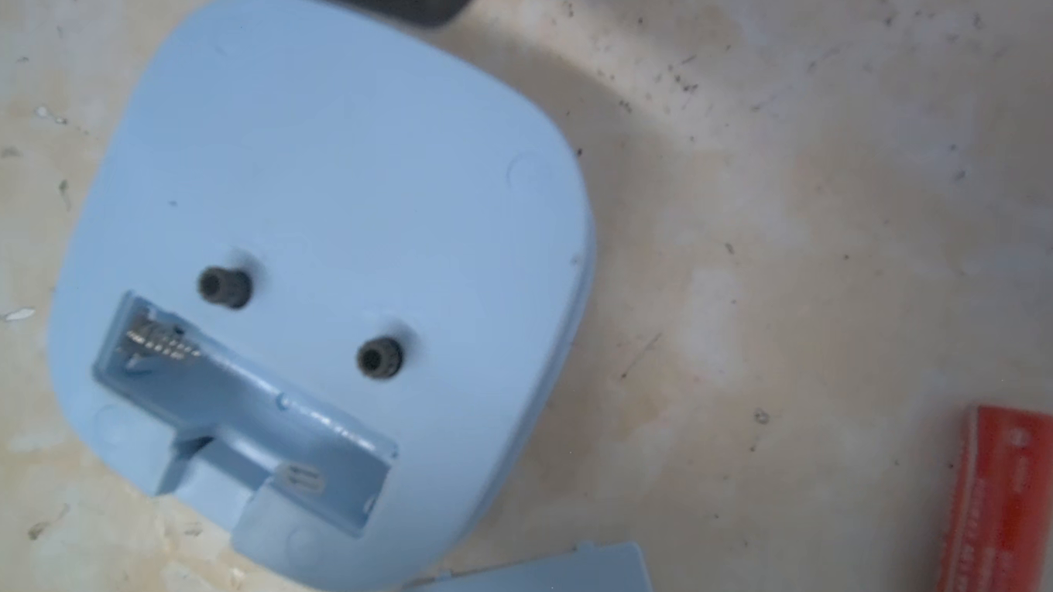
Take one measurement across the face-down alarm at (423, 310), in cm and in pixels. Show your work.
Actual size ≈ 8.6 cm
Edges: (259, 564), (548, 118)
Size in pixels = √((548 - 259)² + (564 - 118)²) = 531 px
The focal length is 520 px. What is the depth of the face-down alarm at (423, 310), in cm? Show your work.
Distance = focal length × actual size / size in pixels = 520 × 8.6 / 531 = 8.4 cm
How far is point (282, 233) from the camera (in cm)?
8.9
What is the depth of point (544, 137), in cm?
8.3
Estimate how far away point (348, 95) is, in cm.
8.8
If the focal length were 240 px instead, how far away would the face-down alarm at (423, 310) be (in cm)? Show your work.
Distance = focal length × actual size / size in pixels = 240 × 8.6 / 531 = 3.9 cm
